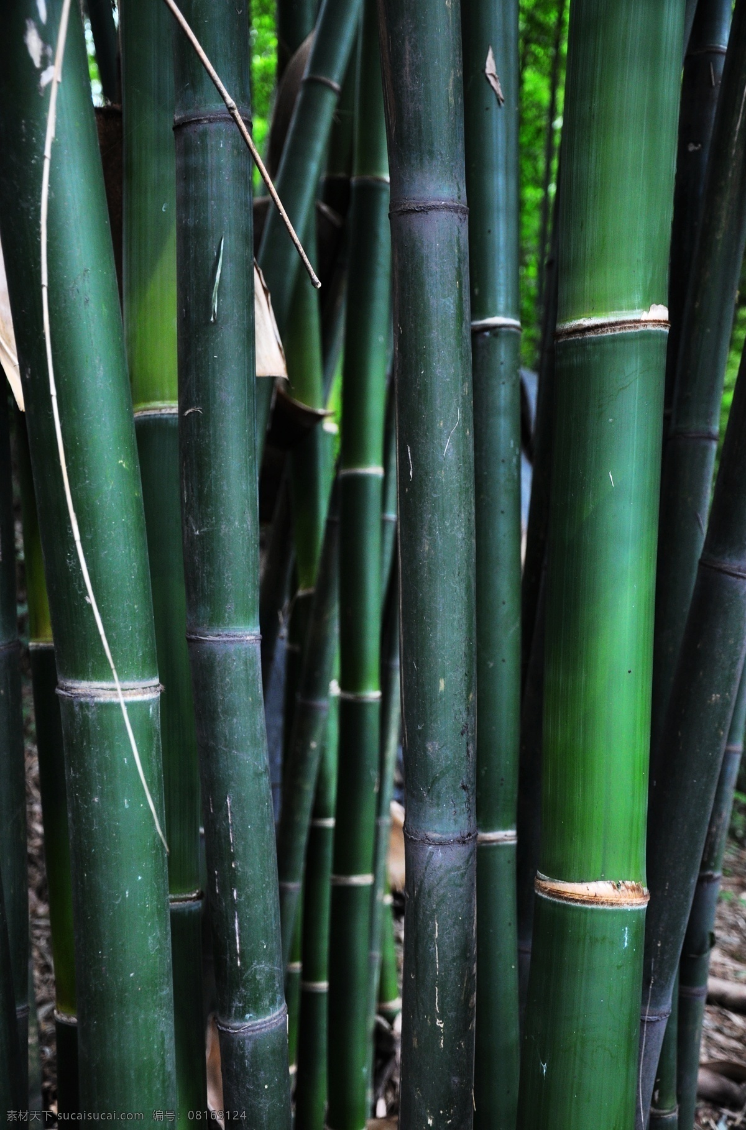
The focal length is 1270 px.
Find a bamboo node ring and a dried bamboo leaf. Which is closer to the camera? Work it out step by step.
Bamboo node ring: pixel (594, 892), depth: about 85.7 cm
Dried bamboo leaf: pixel (267, 332), depth: about 103.0 cm
Compare the depths: 85.7 < 103.0
Answer: bamboo node ring
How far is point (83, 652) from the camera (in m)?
0.801
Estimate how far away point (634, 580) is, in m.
0.850
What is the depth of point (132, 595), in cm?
80.5
